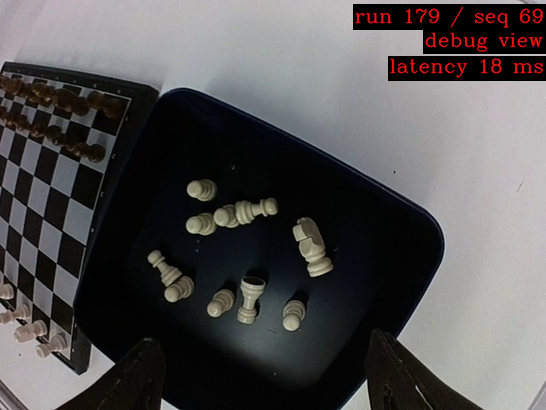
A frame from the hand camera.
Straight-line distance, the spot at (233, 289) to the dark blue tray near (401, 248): 12 centimeters.
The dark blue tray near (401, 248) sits 18 centimeters from the camera.
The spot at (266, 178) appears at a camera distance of 20 centimeters.
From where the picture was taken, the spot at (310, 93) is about 20 centimeters away.
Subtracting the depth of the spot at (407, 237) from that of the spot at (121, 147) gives 3 centimeters.
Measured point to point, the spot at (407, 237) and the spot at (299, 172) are 9 centimeters apart.
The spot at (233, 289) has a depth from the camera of 21 centimeters.
